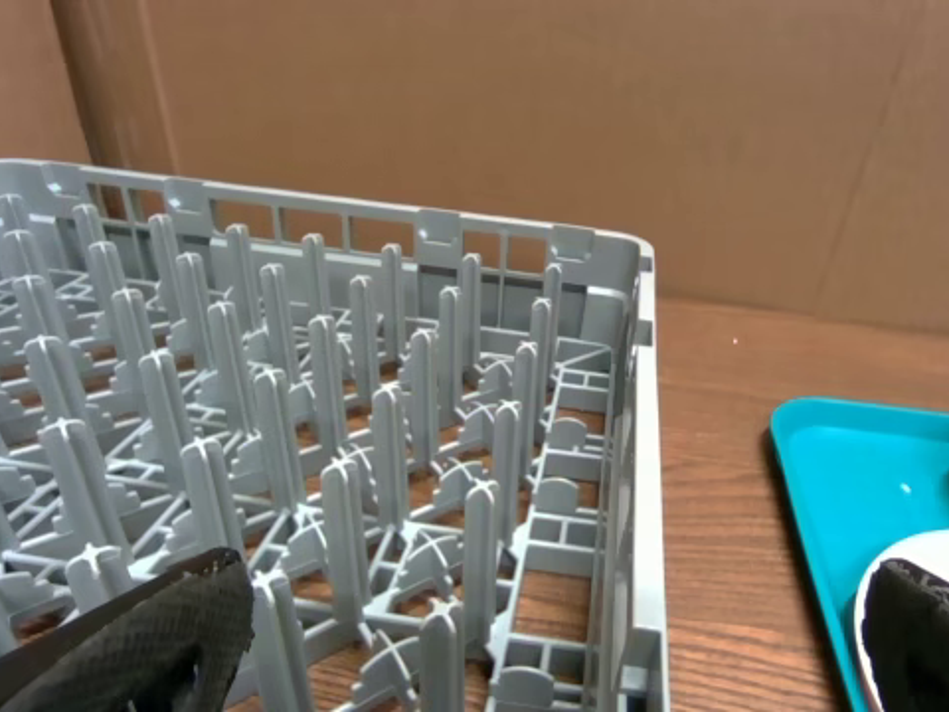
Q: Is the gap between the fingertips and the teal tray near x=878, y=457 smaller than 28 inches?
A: Yes.
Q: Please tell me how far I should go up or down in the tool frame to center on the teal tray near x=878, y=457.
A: Down by 6.7 inches.
